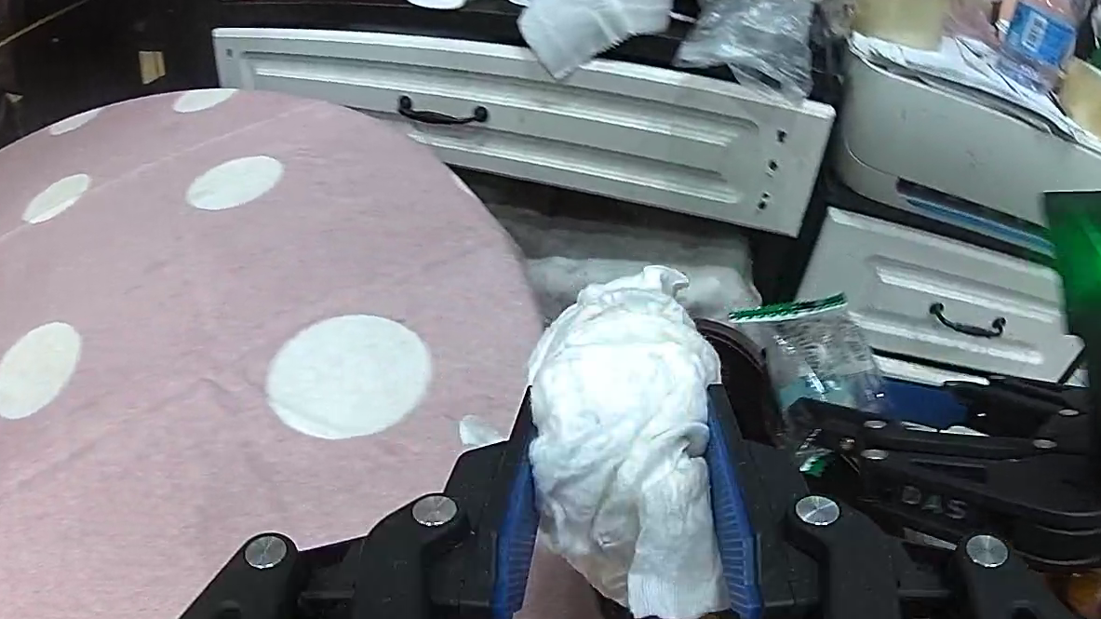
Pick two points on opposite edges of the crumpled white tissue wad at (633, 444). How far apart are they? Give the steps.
Actual size ~ 3.3 cm
Edge pixels: (530, 449), (707, 442)
Size in the image = sqrt((707 - 530)**2 + (449 - 442)**2) = 177 px
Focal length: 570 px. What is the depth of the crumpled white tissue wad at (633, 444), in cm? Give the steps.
Depth = focal length * actual size / size in the image = 570 * 3.3 / 177 = 10.6 cm
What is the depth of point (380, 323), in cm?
23.7
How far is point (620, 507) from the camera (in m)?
0.094
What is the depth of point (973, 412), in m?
0.202
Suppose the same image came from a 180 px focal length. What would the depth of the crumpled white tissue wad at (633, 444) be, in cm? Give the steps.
Depth = focal length * actual size / size in the image = 180 * 3.3 / 177 = 3.4 cm
